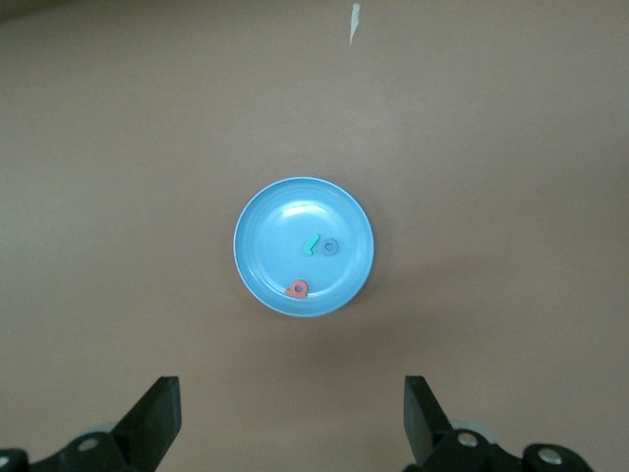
- the blue plate at pixel 302,236 range from camera: 54.9 centimetres
- object width the blue plate at pixel 302,236: 19.7 centimetres
